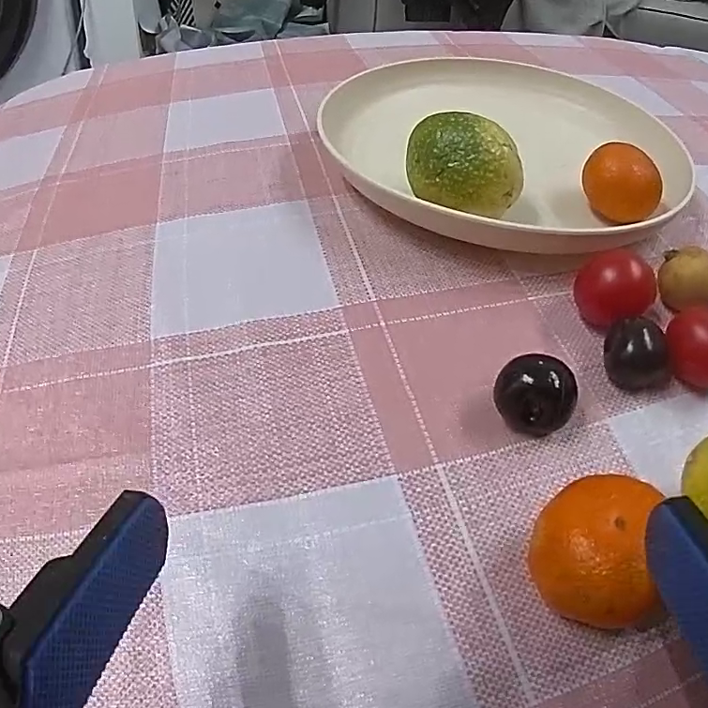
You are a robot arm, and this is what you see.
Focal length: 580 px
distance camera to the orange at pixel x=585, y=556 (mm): 121
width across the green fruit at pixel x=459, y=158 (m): 0.048
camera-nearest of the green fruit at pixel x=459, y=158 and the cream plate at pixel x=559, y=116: green fruit
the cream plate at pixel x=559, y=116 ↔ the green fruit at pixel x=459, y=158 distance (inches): 5.9
